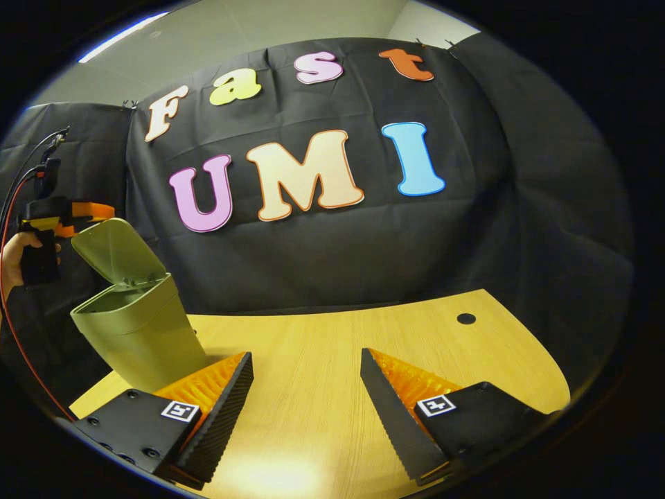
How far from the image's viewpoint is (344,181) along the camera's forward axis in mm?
678

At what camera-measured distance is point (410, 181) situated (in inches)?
25.93

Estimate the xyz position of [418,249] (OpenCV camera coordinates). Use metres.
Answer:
(0.274, -0.007, 0.693)

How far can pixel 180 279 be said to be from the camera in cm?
77.8

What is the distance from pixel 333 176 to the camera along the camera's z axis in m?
0.679

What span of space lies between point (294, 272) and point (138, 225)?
784 millimetres

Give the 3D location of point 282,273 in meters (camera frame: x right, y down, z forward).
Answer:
(-0.165, 0.088, 0.740)

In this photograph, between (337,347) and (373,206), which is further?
(373,206)

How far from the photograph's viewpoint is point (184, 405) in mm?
55

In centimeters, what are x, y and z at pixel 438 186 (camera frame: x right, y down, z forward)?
(34.4, -23.2, 65.2)

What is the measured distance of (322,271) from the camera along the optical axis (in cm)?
72.9

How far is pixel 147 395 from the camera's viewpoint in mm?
51

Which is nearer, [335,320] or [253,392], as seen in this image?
[253,392]

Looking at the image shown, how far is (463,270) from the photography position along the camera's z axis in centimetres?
69.8

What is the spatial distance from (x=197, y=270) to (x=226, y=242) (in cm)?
19.3

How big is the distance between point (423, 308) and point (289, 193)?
0.557 meters

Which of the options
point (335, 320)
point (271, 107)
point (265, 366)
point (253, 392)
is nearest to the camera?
point (253, 392)

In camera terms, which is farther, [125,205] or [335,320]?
[125,205]

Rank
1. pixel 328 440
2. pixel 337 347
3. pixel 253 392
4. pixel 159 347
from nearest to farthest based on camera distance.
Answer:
pixel 328 440, pixel 159 347, pixel 253 392, pixel 337 347

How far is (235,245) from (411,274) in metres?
0.602

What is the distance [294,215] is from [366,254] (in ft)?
0.865

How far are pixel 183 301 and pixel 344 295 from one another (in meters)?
0.682

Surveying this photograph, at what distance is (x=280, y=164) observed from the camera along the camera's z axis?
2.254 ft
